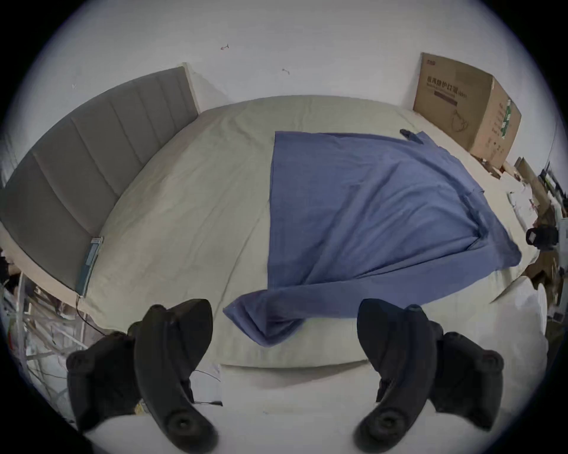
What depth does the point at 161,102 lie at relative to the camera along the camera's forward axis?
47.4 centimetres

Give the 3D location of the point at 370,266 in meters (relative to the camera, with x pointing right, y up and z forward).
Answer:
(0.107, -0.048, 0.189)

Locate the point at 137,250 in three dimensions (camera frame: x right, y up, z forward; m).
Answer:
(-0.275, -0.042, 0.235)

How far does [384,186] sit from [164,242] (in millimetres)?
412

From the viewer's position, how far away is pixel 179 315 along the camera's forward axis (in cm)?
6.4

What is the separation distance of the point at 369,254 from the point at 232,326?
0.620 ft

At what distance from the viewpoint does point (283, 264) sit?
208 millimetres

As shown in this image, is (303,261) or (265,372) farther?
(303,261)

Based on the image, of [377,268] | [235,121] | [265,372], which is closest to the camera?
[265,372]

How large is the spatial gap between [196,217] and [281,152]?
234mm

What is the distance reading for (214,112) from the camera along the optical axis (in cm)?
75.2

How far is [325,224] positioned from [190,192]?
0.893 feet

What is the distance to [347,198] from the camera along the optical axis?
26.9 centimetres

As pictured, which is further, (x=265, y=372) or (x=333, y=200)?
(x=333, y=200)

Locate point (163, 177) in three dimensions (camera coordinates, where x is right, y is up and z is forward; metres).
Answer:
(-0.329, 0.137, 0.370)

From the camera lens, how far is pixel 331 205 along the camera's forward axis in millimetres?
262

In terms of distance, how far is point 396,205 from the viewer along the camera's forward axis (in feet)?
0.83

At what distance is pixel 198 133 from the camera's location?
537 millimetres

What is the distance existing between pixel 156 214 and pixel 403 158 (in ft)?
1.96

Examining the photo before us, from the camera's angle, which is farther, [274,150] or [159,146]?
[159,146]

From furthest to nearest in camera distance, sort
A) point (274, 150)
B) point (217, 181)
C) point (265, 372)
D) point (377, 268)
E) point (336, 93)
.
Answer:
point (336, 93), point (274, 150), point (217, 181), point (377, 268), point (265, 372)

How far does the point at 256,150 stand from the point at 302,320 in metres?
0.38

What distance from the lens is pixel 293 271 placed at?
0.657 ft
